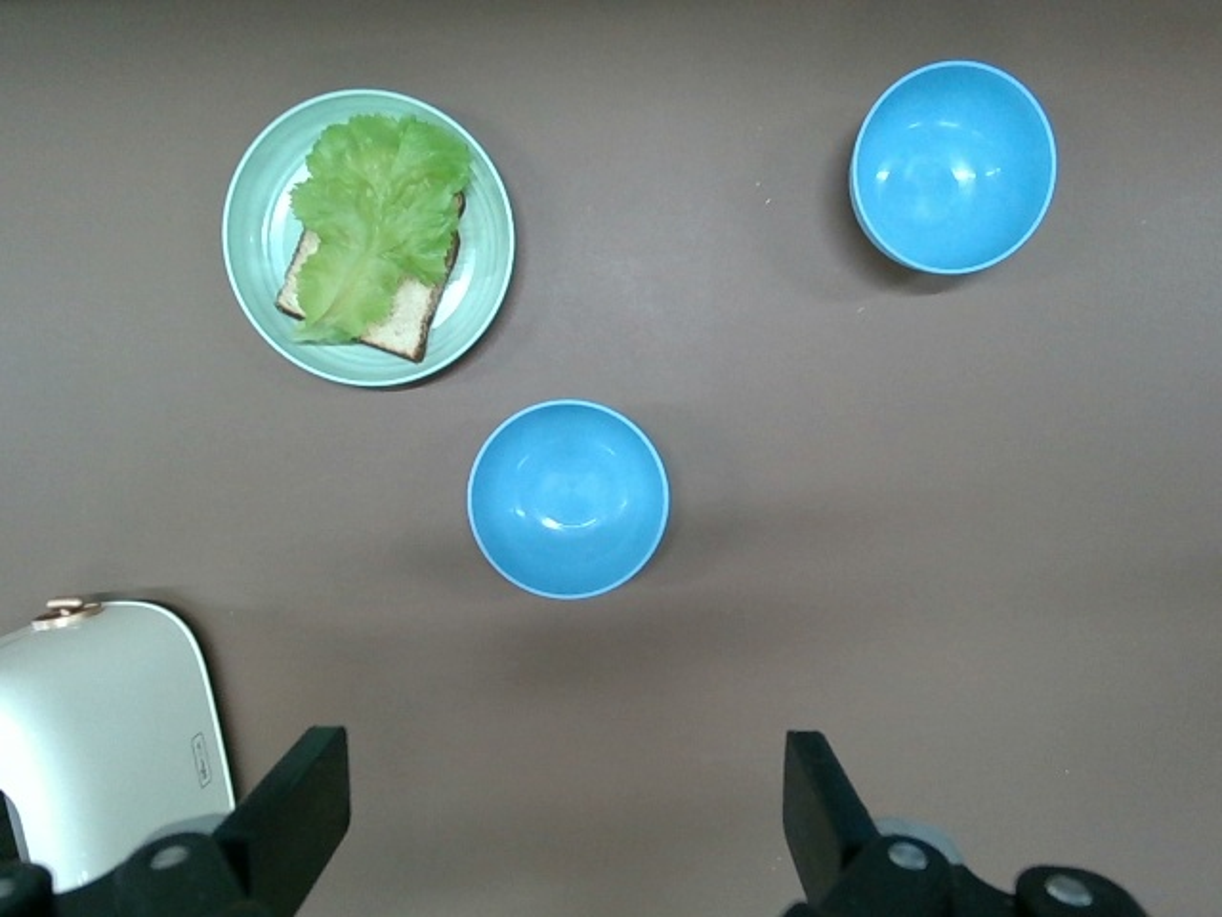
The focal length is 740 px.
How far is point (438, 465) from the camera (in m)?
0.544
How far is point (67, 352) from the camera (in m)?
0.532
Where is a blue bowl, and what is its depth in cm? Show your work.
Pixel: (951, 172)
Endpoints: (953, 62), (953, 274)
Apparent size = 274 - 62 = 212 px
True size ≈ 13.5 cm
Distance from the camera = focal length × true size / apparent size = 740 × 13.5 / 212 = 47.1 cm
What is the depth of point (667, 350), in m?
0.537
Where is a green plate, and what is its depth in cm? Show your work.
Pixel: (260, 230)
Endpoints: (262, 132), (473, 343)
Apparent size = √((473 - 262)² + (343 - 132)²) = 298 px
True size ≈ 19.8 cm
Distance from the camera = focal length × true size / apparent size = 740 × 19.8 / 298 = 49.2 cm
